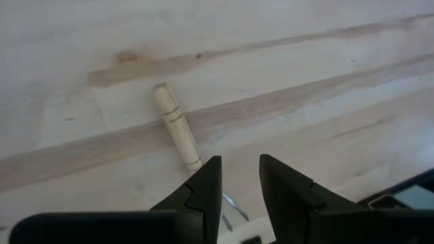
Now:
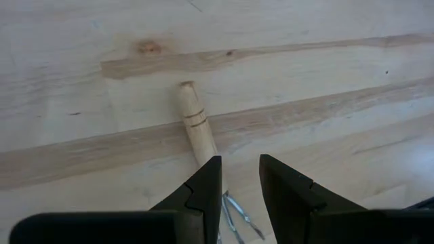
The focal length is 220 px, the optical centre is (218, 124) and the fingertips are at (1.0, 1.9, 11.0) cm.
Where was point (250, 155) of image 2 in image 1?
[229, 146]
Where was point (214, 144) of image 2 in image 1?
[192, 136]
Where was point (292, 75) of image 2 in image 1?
[261, 70]
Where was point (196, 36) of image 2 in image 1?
[168, 44]
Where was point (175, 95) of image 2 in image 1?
[153, 96]
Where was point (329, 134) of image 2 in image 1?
[304, 121]
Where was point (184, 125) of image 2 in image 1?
[164, 122]
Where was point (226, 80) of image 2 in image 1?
[198, 80]
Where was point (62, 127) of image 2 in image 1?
[58, 132]
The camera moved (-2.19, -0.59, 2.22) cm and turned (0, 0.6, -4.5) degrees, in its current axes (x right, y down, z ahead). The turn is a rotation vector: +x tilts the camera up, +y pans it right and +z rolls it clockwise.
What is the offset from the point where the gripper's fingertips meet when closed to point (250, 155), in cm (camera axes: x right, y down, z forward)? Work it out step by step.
In image 1: (229, 146)
Lens distortion: small
With the camera's turn undone = (229, 146) rotated by (0, -0.6, 4.5) degrees = (225, 147)
Disparity in x = 225 - 250 = -25 px
Pixels from centre = 225 - 218 = 7 px
Depth = (focal length * move right - pixels from centre * move ahead) / disparity = (220 * (-2.19) - 7 * 2.22) / (-25) = (-481.8 - 15.54) / (-25) = -497.34 / (-25) = 19.9 cm
Right of the camera = (x - centre x) * depth / focal length = (250 - 218) * 19.9 / 220 = 2.9 cm
Down from the camera = (y - centre y) * depth / focal length = (155 - 124) * 19.9 / 220 = 2.8 cm
From the fingertips = (right, down, depth) - fingertips = (2.9, 2.8, 19.9) - (1.0, 1.9, 11.0) = (1.9, 0.9, 8.9) cm
Between the fingers? no
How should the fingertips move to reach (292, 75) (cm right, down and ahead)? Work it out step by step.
In image 1: (261, 70)
Lens distortion: small
With the camera's turn undone = (261, 70) rotated by (0, -0.6, 4.5) degrees = (263, 74)
Disparity in x = 263 - 292 = -29 px
Pixels from centre = 263 - 218 = 45 px
Depth = (focal length * move right - pixels from centre * move ahead) / disparity = (220 * (-2.19) - 45 * 2.22) / (-29) = (-481.8 - 99.9) / (-29) = -581.7 / (-29) = 20.1 cm
Right of the camera = (x - centre x) * depth / focal length = (292 - 218) * 20.1 / 220 = 6.8 cm
Down from the camera = (y - centre y) * depth / focal length = (75 - 124) * 20.1 / 220 = -4.5 cm
From the fingertips = (right, down, depth) - fingertips = (6.8, -4.5, 20.1) - (1.0, 1.9, 11.0) = (5.8, -6.4, 9.1) cm
Between the fingers? no
